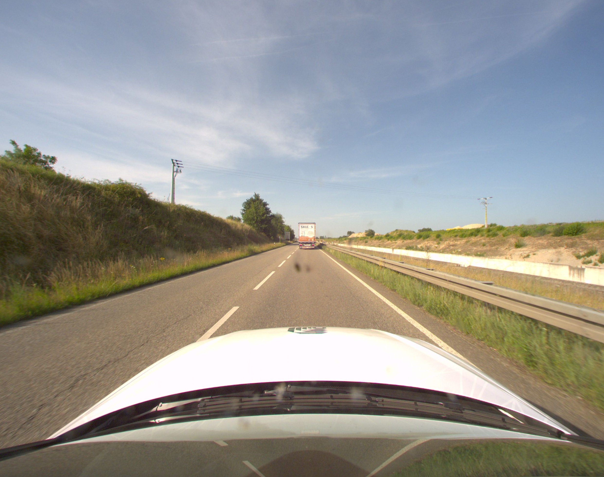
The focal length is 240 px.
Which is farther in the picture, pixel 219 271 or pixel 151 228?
pixel 151 228

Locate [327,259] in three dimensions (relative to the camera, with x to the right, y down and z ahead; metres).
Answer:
(2.05, 1.64, 18.97)

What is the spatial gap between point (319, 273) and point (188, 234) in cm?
1661

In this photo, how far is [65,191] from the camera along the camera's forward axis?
14.5 metres

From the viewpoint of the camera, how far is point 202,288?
7830 mm

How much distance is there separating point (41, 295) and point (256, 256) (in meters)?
18.7

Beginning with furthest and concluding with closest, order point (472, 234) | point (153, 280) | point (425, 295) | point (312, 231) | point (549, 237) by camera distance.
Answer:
point (472, 234) → point (549, 237) → point (312, 231) → point (153, 280) → point (425, 295)

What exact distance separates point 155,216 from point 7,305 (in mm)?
17000

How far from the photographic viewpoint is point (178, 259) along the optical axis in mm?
13952

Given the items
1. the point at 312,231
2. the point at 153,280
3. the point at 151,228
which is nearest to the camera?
the point at 153,280

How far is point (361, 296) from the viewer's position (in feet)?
21.1

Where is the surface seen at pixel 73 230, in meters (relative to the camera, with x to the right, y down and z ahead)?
(-11.25, -0.40, 11.68)

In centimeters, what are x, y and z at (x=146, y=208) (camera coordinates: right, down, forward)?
(-1330, -254, 2022)

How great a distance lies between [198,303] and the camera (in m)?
5.84

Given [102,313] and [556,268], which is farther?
[556,268]

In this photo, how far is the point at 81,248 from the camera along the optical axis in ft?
34.0

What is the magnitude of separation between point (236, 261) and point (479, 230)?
248ft

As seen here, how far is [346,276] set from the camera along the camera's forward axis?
389 inches

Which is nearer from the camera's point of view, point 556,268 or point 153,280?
point 153,280

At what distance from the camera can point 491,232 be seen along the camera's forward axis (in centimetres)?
6410

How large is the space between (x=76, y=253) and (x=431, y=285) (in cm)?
1410

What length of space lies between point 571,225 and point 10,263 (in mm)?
68947

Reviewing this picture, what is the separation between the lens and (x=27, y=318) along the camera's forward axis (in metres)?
4.84
